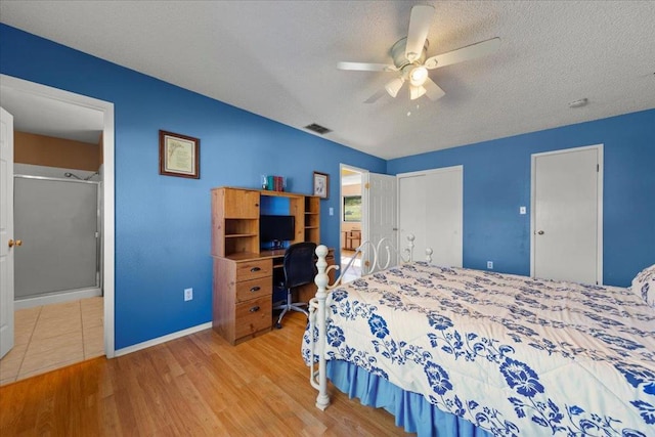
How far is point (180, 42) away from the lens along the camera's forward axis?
1711 millimetres

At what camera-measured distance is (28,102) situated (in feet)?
7.88

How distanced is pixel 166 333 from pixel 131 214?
1.12 meters

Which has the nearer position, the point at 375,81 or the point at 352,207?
the point at 375,81

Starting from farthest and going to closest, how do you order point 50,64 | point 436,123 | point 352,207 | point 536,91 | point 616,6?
point 352,207 → point 436,123 → point 536,91 → point 50,64 → point 616,6

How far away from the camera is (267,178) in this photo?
2.90 metres

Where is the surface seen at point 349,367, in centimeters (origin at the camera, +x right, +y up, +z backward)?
(13, -91, -148)

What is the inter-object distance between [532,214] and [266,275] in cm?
369

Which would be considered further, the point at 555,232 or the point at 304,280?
the point at 555,232

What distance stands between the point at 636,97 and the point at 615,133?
1.92 feet

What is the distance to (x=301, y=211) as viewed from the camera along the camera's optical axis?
10.2 feet

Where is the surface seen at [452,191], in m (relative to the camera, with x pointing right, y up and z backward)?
(2.16, 0.46, -4.20)

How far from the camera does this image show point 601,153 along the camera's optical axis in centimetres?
297

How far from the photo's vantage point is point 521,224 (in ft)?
11.5

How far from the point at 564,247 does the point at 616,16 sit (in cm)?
277

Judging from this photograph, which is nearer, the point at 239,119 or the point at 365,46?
the point at 365,46

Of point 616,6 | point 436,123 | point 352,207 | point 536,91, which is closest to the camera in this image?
point 616,6

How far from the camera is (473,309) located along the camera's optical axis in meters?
1.31

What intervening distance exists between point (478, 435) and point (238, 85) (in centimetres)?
288

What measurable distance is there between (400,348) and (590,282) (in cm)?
347

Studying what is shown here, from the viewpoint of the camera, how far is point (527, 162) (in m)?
3.46

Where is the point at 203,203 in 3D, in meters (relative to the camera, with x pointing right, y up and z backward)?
(-1.27, 0.16, -2.48)

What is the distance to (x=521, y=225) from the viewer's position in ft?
11.5
